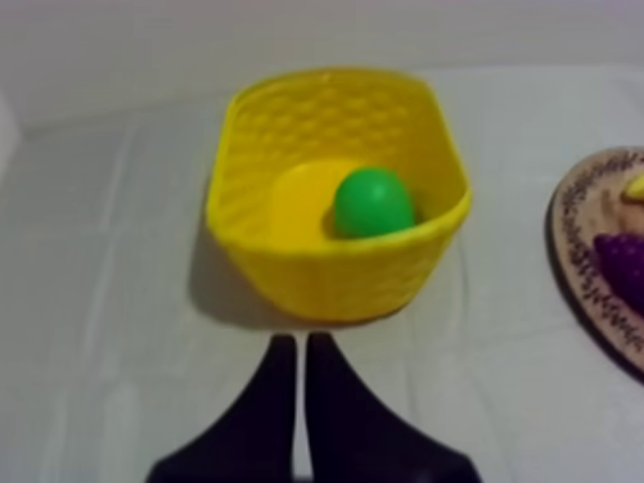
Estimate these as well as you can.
| the basket seen at column 338, row 276 z distance from camera | 13 inches. |
| the surface at column 478, row 158 distance from lens | 21 inches. |
| estimated depth of the surface at column 63, row 443 | 14 inches. |
| the pear seen at column 373, row 201 camera depth | 16 inches. |
| camera-to-surface at column 197, row 239 distance | 19 inches. |
| deeper of the surface at column 319, row 84 and the surface at column 16, row 398 | The surface at column 319, row 84. |
| range the basket seen at column 338, row 276 to the surface at column 16, row 398 | 12 inches. |
